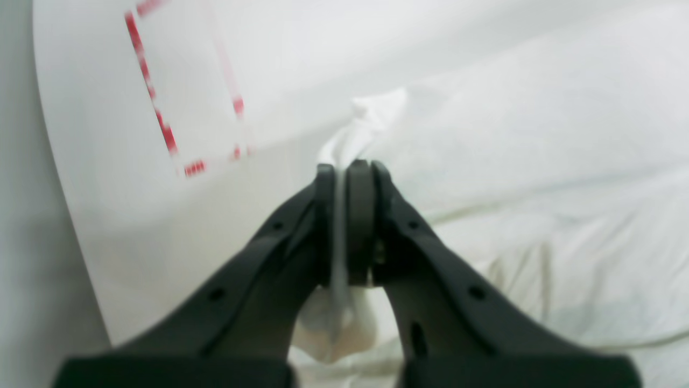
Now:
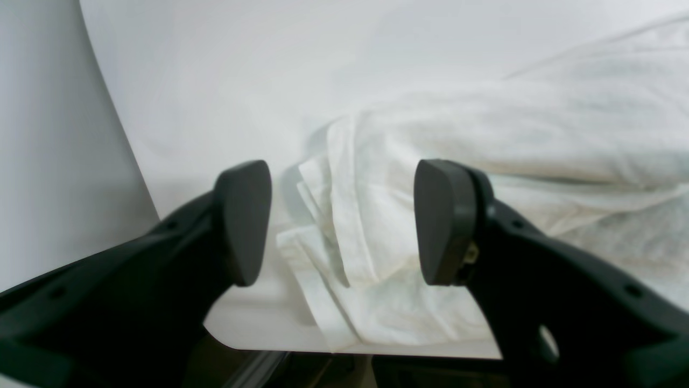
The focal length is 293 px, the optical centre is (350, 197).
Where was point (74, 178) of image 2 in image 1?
[29, 350]
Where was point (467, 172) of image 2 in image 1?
on the gripper
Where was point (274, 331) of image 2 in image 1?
out of view
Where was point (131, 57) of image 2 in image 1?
[119, 235]
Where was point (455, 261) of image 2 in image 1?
on the gripper
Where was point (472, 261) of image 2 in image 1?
on the gripper
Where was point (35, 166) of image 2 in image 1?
out of view
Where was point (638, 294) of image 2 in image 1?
on the gripper
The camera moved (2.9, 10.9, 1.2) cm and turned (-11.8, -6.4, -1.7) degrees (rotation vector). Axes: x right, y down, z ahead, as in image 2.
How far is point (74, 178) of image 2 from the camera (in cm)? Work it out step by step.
In image 1: (29, 350)
Lens distortion: too large to triangulate
Estimated depth ≈ 35.3 cm
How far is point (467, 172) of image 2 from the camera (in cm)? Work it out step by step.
In image 1: it moves with the camera, so can't triangulate
Estimated depth ≈ 8.4 cm
